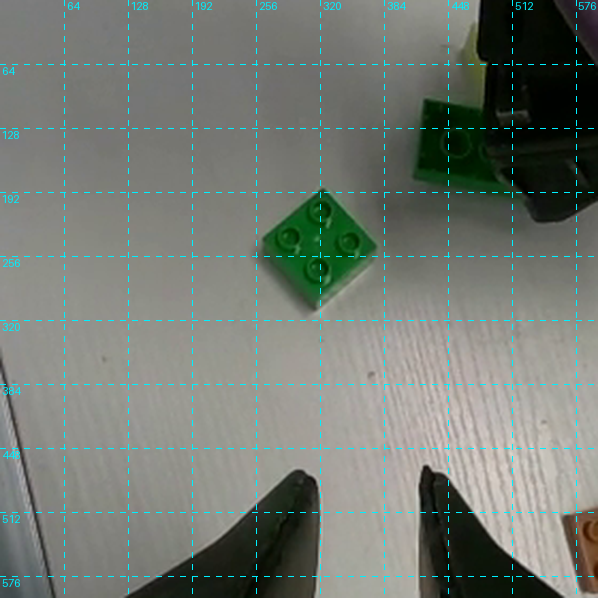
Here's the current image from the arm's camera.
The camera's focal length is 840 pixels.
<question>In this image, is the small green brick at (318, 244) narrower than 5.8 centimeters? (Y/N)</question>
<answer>Y</answer>
